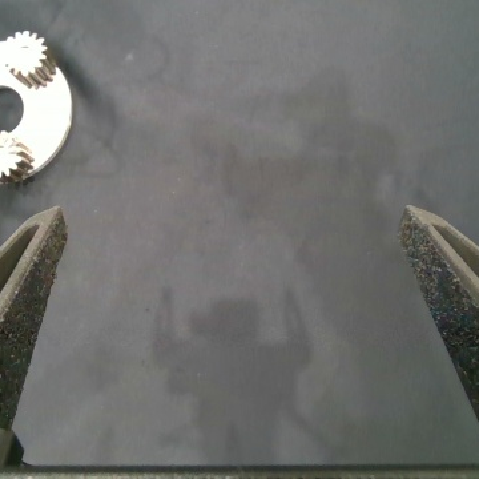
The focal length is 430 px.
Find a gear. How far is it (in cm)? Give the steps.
Pixel: (31, 65)
Endpoints: (9, 69), (48, 51)
Size in pixels = √((48 - 9)² + (69 - 51)²) = 43 px
Actual size ≈ 3.8 cm
Distance from the camera = focal length · actual size / size in pixels = 430 · 3.8 / 43 = 38.0 cm
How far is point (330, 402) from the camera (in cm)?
36.1
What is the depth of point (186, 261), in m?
0.383
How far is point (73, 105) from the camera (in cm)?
40.6
